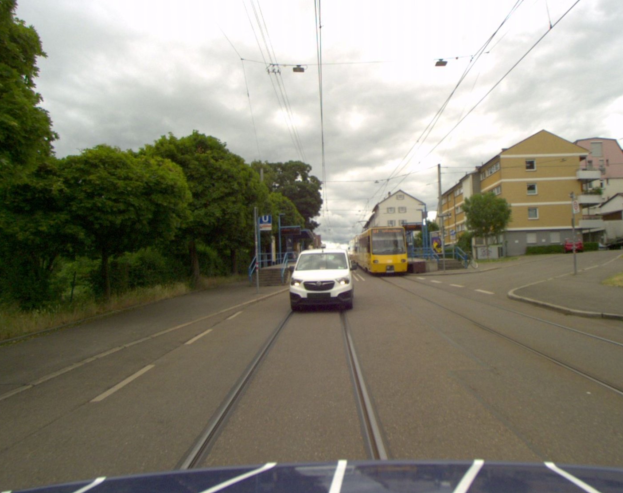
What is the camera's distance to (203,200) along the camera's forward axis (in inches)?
699

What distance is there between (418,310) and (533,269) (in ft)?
57.6

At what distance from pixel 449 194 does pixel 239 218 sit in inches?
2139

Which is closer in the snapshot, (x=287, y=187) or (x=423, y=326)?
(x=423, y=326)

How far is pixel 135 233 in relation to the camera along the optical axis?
437 inches

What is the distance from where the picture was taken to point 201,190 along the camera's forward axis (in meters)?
17.5

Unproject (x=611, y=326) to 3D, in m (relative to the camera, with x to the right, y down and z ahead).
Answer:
(6.51, 1.71, 8.16)

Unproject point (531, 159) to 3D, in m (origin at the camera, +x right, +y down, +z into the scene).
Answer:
(24.98, -9.78, 43.85)

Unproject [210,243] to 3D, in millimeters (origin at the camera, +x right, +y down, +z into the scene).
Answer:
(-5621, -137, 23616)

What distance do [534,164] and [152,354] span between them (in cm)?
5001

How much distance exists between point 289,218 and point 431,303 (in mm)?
23452

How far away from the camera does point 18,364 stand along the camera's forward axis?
23.8ft

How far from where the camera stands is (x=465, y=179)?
171ft

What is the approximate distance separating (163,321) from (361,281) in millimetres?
14499

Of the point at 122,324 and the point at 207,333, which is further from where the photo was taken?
the point at 122,324

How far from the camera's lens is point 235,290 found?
20172 millimetres

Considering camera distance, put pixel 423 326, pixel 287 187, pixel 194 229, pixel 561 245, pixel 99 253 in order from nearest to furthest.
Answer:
pixel 423 326
pixel 99 253
pixel 194 229
pixel 561 245
pixel 287 187

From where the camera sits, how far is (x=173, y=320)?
11.3 meters

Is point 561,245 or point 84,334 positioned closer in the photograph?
point 84,334

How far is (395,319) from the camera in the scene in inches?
406

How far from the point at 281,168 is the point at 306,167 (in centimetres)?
644

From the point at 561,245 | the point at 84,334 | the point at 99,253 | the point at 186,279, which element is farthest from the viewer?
the point at 561,245

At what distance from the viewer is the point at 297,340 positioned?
319 inches
